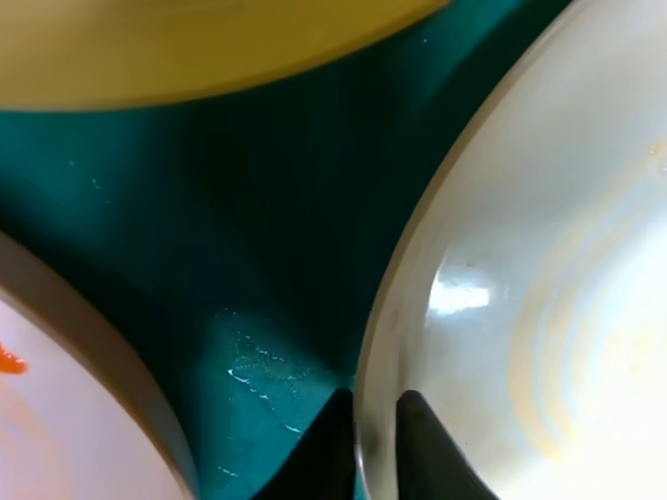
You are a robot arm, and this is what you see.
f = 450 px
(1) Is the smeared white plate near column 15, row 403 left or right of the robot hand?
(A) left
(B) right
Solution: A
